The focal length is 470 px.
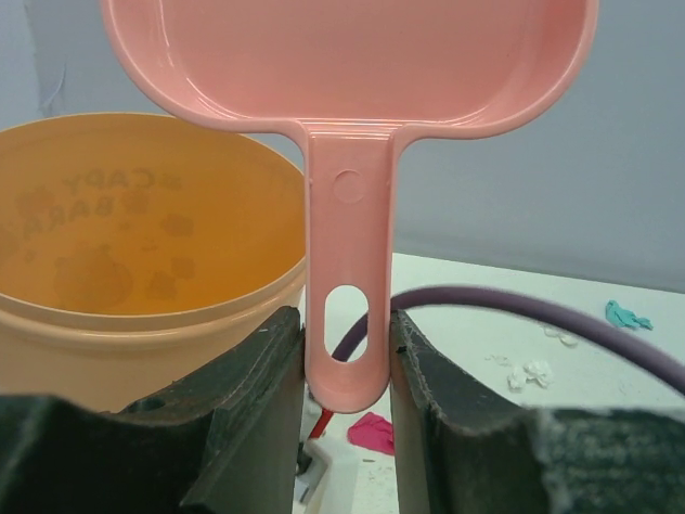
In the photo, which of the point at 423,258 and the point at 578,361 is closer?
the point at 578,361

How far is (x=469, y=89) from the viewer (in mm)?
150

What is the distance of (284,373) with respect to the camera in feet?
0.30

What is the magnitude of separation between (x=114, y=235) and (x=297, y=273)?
0.788 feet

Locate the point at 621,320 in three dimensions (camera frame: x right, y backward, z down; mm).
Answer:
(450, -732, 102)

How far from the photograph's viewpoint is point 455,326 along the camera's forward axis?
644 mm

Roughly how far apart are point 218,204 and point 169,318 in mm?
228

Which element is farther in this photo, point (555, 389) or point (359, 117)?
point (555, 389)

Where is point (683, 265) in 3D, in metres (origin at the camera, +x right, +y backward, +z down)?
(0.638, -0.845, 0.015)

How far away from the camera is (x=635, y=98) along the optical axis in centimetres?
62.7

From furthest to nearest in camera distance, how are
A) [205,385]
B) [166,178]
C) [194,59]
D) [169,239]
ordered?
[169,239], [166,178], [194,59], [205,385]

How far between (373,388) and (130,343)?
17.9cm

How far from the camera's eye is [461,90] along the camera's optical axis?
0.494 ft

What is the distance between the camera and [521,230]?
768 mm

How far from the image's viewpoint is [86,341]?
0.22 metres

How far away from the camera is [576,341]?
675 millimetres

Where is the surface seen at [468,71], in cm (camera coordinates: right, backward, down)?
(4.1, -14.9, -6.0)

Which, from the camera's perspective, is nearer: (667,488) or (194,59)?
(667,488)

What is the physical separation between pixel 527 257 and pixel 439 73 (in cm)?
72.4

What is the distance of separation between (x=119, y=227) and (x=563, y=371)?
56.5 cm

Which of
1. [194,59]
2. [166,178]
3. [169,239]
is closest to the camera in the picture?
[194,59]

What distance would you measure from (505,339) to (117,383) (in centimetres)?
52.8

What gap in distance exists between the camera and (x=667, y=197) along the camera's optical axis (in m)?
0.74
